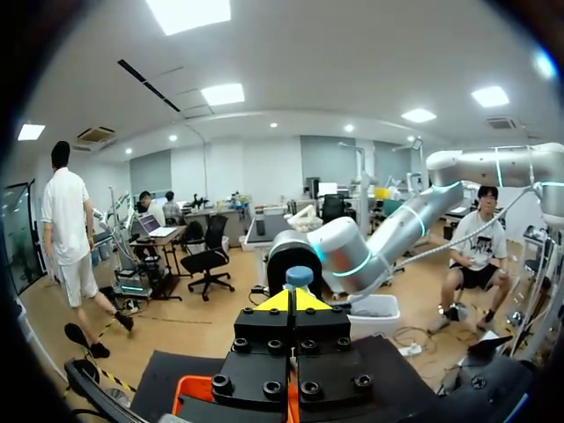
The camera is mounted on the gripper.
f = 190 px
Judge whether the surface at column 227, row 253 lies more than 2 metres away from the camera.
yep
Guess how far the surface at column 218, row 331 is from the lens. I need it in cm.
135.7 centimetres
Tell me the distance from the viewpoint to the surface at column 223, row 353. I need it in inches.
43.6 inches
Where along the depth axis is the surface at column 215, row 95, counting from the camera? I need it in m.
2.112 metres
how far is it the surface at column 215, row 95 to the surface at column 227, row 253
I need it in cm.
272.0 centimetres
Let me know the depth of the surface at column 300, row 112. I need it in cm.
314.5 centimetres
